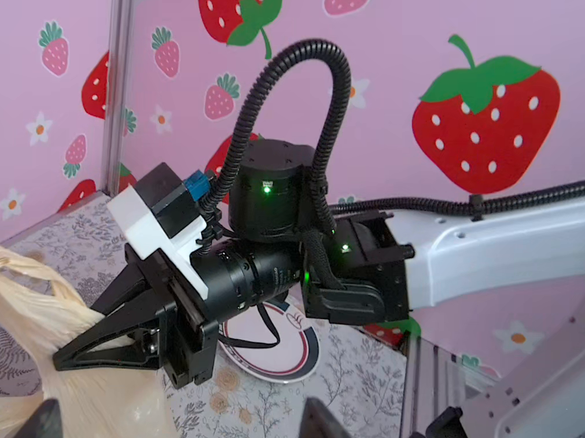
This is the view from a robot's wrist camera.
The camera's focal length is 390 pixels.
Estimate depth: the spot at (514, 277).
Maybe 0.338 m.

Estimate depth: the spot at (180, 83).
Maybe 0.762 m.

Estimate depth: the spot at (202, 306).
Maybe 0.256 m.

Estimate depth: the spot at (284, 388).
Maybe 0.626 m.

